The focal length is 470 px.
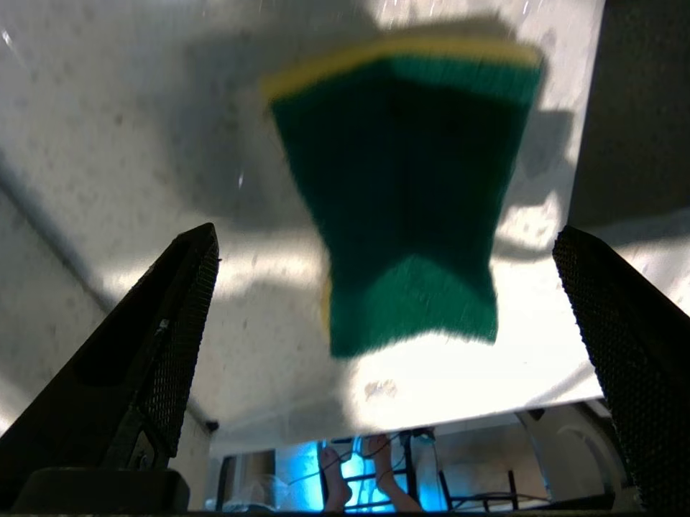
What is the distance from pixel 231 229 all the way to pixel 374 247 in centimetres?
4.6

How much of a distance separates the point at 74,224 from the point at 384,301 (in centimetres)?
10.4

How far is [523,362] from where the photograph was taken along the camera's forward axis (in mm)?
198

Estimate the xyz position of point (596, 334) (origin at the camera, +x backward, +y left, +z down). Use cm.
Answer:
(-10.4, -5.6, 1.7)

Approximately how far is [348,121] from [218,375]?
0.392ft

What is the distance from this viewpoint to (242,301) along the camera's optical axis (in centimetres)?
16.7

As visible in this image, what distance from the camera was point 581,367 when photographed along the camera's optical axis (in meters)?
0.20

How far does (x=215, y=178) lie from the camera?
137 millimetres

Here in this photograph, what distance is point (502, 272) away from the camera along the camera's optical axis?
0.537ft

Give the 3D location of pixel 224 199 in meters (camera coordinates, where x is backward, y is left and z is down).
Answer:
(-0.141, 0.036, -0.018)

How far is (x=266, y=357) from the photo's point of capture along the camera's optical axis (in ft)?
0.62

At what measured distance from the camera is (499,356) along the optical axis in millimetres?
194

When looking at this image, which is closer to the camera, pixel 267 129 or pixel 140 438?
pixel 140 438

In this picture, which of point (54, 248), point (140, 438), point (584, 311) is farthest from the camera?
point (54, 248)

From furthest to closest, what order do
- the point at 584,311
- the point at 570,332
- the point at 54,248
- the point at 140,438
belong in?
the point at 570,332, the point at 54,248, the point at 584,311, the point at 140,438

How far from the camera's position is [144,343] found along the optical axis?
8.4 centimetres

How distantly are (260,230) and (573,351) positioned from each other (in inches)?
5.46

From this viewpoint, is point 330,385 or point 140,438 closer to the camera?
point 140,438

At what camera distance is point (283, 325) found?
0.18 metres

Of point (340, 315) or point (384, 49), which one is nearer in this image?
point (384, 49)

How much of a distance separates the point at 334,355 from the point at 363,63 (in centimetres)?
11.4

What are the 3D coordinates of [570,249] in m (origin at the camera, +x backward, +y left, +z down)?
(-0.114, -0.055, -0.002)

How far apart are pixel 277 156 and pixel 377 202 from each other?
0.108 feet
